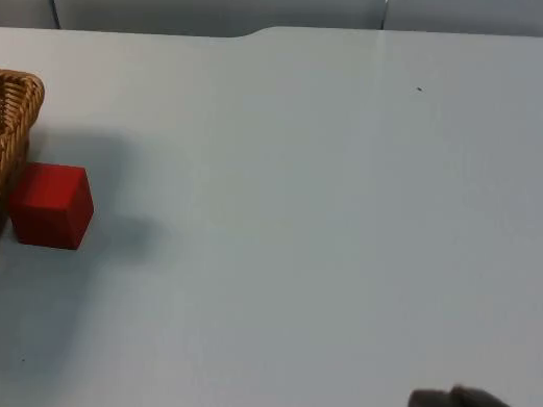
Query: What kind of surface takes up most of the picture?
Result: A plain, pale tabletop
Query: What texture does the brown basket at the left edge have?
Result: A woven, wicker-like texture
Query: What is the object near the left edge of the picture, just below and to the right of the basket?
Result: It is a red cube.
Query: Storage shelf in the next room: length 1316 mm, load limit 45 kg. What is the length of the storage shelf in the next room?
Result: The storage shelf is 1316 mm long.
Query: the cube at [51, 205], width
Measure in inches.
Result: 2.8 in
